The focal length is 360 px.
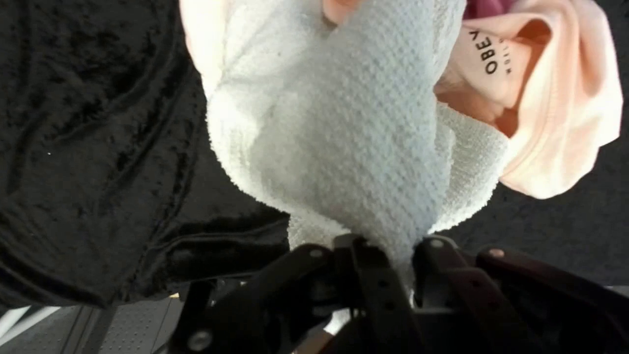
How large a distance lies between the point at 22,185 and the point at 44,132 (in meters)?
0.07

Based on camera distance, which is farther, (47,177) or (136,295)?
(136,295)

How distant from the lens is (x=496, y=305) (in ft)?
0.29

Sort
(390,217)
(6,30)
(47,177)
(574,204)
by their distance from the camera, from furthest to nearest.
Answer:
1. (574,204)
2. (47,177)
3. (6,30)
4. (390,217)

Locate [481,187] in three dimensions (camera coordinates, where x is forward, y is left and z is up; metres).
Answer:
(0.183, -0.083, -0.004)

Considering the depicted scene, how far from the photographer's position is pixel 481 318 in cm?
8.4

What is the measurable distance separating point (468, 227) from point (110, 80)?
0.42 metres

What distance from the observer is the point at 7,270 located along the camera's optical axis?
0.41 m

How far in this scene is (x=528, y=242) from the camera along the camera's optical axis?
0.46 meters

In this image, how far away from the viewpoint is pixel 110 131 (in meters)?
0.35

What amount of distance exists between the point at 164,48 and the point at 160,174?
0.419 feet

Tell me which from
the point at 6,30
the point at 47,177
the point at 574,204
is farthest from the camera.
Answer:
the point at 574,204

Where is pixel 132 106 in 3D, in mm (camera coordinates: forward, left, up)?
(347, 177, 70)

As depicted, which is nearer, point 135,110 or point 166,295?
point 135,110

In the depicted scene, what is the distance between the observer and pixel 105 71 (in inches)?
13.04

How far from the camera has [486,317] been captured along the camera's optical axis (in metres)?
0.09

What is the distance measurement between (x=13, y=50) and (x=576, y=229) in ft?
2.08

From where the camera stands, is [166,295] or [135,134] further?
[166,295]

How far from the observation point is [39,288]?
1.387ft

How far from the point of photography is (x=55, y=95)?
337 mm

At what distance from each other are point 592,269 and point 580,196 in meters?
0.13

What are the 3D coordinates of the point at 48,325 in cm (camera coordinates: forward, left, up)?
(103.6, 76.9, -42.0)

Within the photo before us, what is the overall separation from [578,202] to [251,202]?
0.39 m
